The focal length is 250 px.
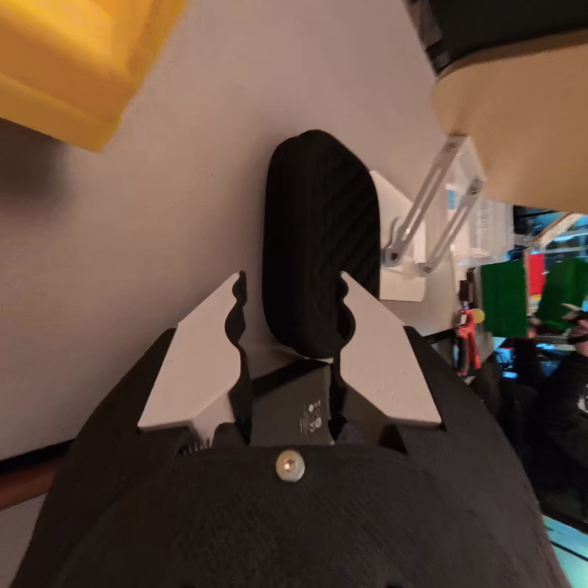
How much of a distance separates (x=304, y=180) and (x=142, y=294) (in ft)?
0.429

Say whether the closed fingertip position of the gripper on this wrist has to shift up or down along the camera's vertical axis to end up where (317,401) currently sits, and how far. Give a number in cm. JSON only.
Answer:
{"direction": "down", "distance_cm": 9.8}

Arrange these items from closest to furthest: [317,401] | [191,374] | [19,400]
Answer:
[191,374] → [19,400] → [317,401]

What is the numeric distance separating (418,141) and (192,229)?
1.608 feet

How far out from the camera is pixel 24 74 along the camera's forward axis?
0.064 m

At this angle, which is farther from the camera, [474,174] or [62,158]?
[474,174]

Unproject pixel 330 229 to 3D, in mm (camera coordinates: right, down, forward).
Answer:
(30, -52, 202)

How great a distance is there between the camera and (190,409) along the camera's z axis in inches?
2.54

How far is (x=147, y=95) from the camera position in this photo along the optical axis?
0.137 meters

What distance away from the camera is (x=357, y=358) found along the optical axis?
7.9 cm

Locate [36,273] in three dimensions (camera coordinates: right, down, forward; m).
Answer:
(-0.110, -0.009, 0.105)

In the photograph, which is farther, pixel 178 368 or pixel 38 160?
pixel 38 160

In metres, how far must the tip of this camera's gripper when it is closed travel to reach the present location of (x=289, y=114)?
0.159

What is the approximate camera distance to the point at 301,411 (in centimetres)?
18.1

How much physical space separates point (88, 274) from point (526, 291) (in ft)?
4.002

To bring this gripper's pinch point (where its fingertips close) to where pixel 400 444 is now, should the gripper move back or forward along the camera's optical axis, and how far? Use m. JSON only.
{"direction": "back", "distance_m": 0.095}

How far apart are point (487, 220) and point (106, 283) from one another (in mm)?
771

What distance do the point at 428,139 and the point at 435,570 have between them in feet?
2.089

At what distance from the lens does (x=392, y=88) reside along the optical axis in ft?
1.241

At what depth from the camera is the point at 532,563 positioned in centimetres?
4.1

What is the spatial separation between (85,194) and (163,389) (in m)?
0.108

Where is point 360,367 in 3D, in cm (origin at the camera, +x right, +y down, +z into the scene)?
(2.1, 2.3, 7.6)

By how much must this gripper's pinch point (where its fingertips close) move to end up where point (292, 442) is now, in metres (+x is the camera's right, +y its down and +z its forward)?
(0.001, 0.118, 0.021)

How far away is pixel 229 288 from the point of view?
11.4 centimetres

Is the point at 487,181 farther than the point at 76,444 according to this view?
Yes

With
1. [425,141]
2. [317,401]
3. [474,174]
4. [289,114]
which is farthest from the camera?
[425,141]

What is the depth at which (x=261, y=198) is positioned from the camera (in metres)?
0.194
